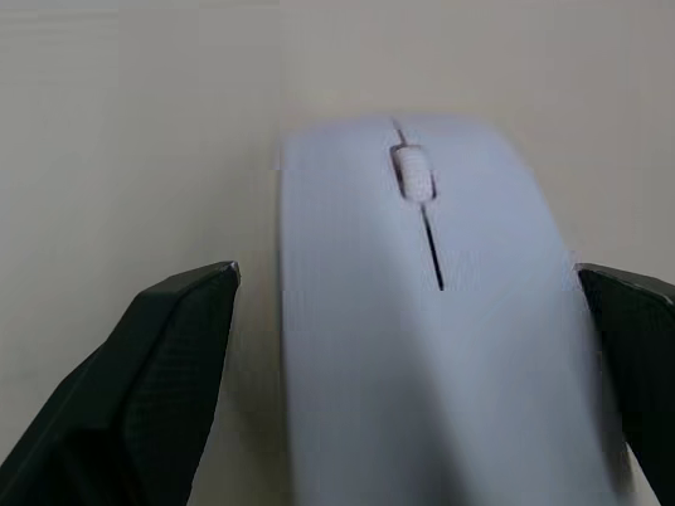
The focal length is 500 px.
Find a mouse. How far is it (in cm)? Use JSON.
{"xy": [442, 380], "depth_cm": 7.0}
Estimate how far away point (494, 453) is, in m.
0.07
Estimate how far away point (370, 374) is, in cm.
7.2
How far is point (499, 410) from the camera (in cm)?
7.0
